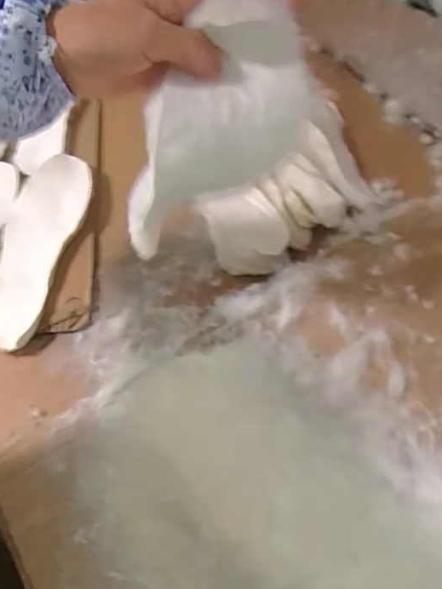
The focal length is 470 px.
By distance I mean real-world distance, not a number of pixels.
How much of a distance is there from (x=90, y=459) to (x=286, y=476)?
18.3 cm

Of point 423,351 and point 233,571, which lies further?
point 423,351

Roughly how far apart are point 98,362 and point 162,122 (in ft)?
1.038

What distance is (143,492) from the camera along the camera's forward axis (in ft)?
1.398

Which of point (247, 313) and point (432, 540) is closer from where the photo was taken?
point (432, 540)

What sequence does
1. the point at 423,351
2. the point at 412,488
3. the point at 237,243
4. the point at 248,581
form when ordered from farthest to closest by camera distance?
1. the point at 237,243
2. the point at 423,351
3. the point at 412,488
4. the point at 248,581

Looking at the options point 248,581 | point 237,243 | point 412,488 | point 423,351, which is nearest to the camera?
point 248,581

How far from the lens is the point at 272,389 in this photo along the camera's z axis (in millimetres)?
476

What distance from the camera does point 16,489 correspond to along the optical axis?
41.9cm

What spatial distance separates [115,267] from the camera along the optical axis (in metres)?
0.584

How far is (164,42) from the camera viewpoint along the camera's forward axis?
0.869ft

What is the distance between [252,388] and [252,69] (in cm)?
29.3

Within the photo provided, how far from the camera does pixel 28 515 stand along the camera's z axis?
0.411m

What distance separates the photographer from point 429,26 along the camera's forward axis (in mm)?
638

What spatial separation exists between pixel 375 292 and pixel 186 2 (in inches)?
13.31

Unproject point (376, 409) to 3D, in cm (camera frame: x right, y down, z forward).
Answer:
(14.5, 11.0, 46.3)

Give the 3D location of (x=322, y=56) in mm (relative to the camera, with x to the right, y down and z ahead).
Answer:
(160, -387, 793)

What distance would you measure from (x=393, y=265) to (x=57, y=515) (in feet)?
1.369

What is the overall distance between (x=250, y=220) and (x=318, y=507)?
31.8 centimetres

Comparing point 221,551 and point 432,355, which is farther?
point 432,355

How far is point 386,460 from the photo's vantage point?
0.444m

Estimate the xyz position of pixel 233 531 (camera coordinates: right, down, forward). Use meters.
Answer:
(0.009, 0.205, 0.409)

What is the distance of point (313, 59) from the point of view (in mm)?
797
